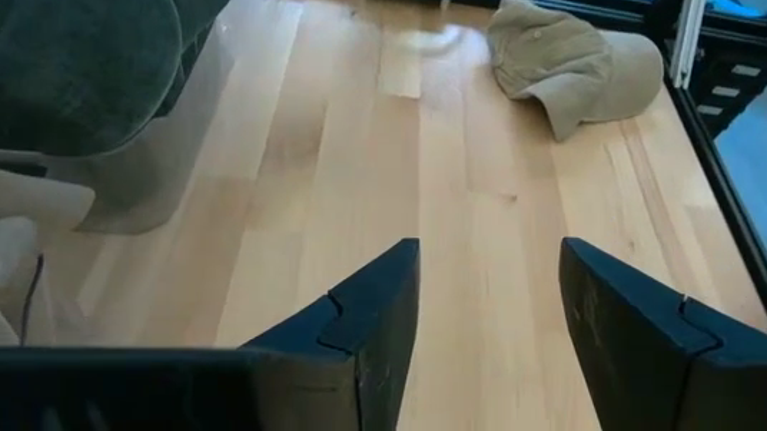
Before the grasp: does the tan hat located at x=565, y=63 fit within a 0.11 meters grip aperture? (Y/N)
N
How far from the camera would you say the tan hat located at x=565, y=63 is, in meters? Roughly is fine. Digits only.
0.52
